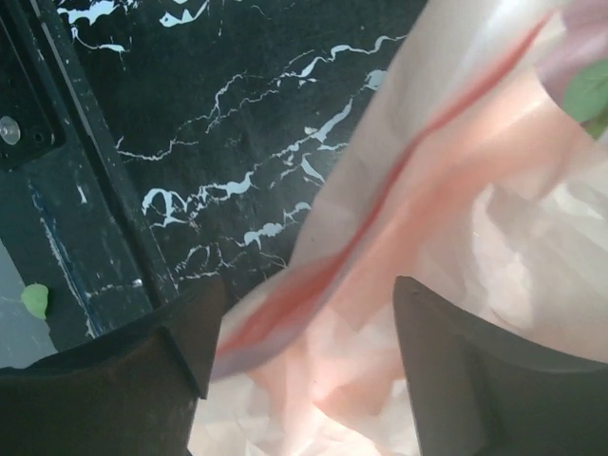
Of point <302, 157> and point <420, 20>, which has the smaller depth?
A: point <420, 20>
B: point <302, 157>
A
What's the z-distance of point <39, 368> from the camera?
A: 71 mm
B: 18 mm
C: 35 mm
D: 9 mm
A
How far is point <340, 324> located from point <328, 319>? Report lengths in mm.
7 mm
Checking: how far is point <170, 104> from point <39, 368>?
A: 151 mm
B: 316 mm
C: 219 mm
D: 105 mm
C
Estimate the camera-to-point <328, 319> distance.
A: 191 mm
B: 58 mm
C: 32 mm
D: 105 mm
A
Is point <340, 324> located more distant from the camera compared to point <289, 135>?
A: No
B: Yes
A
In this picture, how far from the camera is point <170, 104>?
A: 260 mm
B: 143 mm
A
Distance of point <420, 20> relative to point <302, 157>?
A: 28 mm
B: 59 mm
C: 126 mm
C
